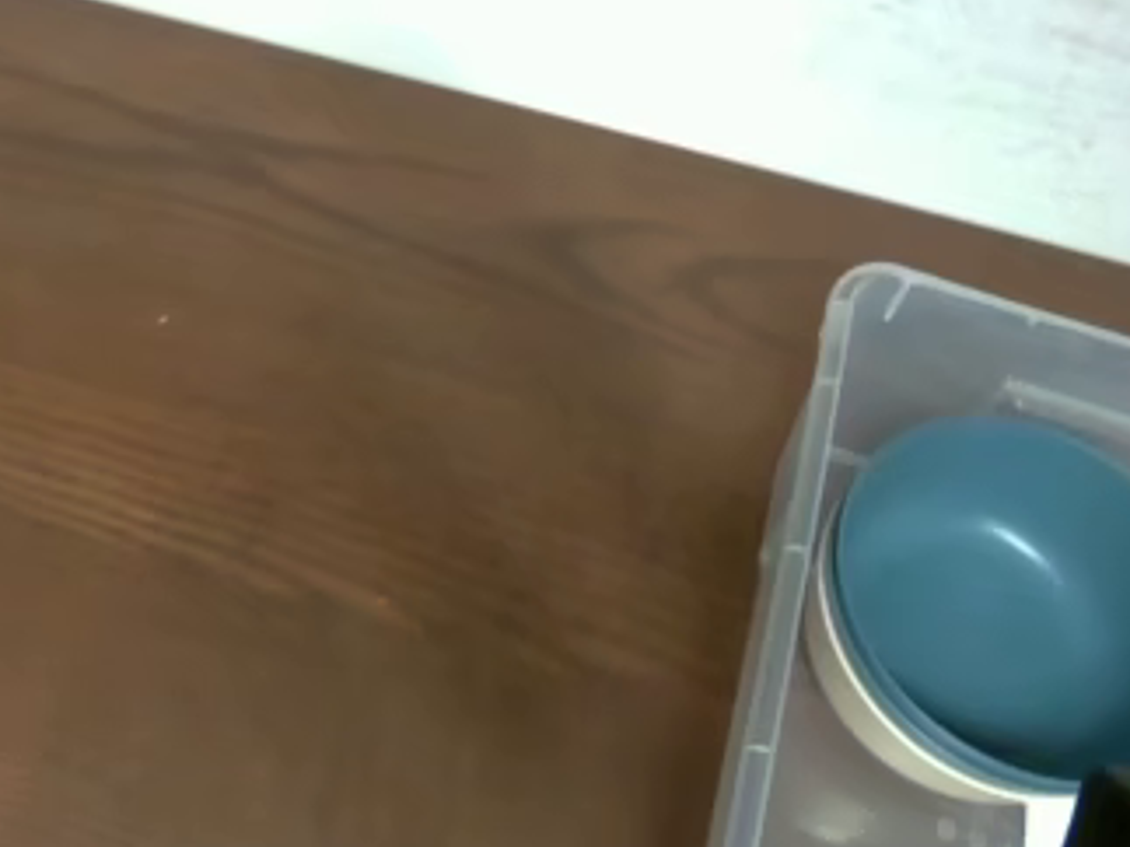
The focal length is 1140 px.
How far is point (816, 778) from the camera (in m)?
0.520
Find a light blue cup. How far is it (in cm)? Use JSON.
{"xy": [1016, 610], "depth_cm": 52.8}
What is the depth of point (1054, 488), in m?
0.506
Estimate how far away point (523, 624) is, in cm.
54.8
